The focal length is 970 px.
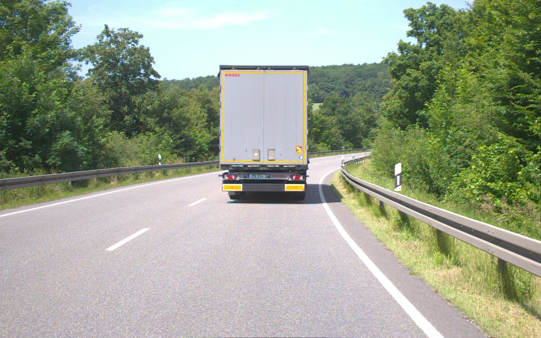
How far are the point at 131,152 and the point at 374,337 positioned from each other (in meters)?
50.2

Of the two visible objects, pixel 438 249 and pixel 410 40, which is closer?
pixel 438 249

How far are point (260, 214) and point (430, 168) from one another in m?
9.66

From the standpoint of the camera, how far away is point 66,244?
15.6m

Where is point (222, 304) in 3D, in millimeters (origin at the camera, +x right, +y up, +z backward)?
(-458, -1381, -9626)

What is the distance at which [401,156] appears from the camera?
1716 inches

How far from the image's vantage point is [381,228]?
18.7 m

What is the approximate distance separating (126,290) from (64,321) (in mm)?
1992

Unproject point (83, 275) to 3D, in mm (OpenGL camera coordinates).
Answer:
(-2261, -1335, -11779)

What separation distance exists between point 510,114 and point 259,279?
1384 centimetres

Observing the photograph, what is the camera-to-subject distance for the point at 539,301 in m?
9.94

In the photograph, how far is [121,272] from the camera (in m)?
12.1

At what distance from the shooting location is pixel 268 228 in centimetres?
1932

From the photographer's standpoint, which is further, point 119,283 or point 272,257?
point 272,257

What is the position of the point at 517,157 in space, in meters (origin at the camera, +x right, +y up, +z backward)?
(5.43, 0.18, -21.08)

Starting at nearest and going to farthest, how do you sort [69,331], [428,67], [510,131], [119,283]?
1. [69,331]
2. [119,283]
3. [510,131]
4. [428,67]

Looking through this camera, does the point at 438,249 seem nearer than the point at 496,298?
No

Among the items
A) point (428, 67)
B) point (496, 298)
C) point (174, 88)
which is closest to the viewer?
point (496, 298)

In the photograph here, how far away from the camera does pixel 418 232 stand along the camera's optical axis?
56.3ft

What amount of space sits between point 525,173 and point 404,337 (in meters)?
14.1

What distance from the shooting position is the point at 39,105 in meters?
38.9

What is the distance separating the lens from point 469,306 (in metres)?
9.38

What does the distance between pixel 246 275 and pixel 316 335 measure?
12.8 feet
